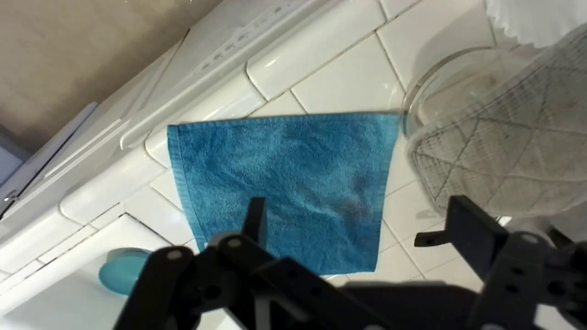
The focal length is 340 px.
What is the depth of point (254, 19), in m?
0.556
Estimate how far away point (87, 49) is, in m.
1.209
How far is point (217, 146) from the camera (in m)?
0.411
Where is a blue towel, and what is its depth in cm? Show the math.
Position in the image: (284, 170)
Edges: (181, 201), (384, 191)
Size in the image = sqrt((384 - 181)^2 + (201 - 191)^2) = 203 px
Actual size: about 28.6 cm
Depth = focal length * actual size / size in the image = 340 * 28.6 / 203 = 47.9 cm
